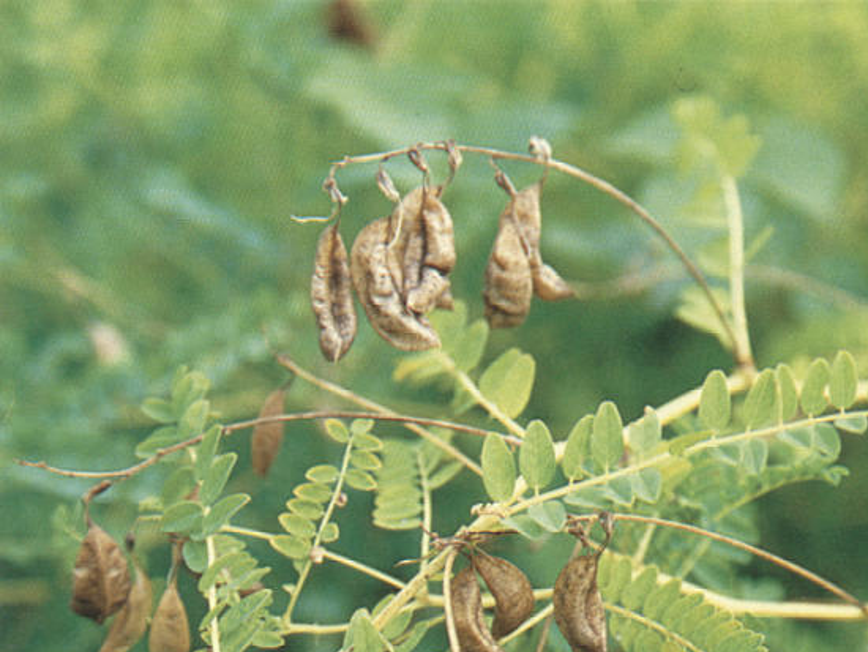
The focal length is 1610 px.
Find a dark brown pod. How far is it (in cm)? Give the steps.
Location: (332, 296)
Edges: (329, 226), (335, 362)
Apparent size = √((335 - 329)² + (362 - 226)²) = 136 px
Real size ≈ 2.5 cm
Distance = focal length × real size / apparent size = 1610 × 2.5 / 136 = 29.6 cm
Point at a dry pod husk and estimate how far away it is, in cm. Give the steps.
Location: (520, 262)
Edges: (512, 326), (526, 187)
Apparent size = √((526 - 512)² + (326 - 187)²) = 140 px
Real size ≈ 2.6 cm
Distance = focal length × real size / apparent size = 1610 × 2.6 / 140 = 29.9 cm
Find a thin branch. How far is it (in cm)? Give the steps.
Location: (575, 174)
Edges: (335, 161), (733, 329)
Apparent size = √((733 - 335)² + (329 - 161)²) = 432 px
Real size ≈ 8.4 cm
Distance = focal length × real size / apparent size = 1610 × 8.4 / 432 = 31.3 cm
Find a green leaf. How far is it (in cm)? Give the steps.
Location: (606, 436)
Edges: (605, 471), (608, 401)
Apparent size = √((608 - 605)² + (471 - 401)²) = 70 px
Real size ≈ 1.3 cm
Distance = focal length × real size / apparent size = 1610 × 1.3 / 70 = 29.9 cm
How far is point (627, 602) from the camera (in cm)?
29.9
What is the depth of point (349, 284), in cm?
30.0
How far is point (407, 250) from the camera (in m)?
0.294
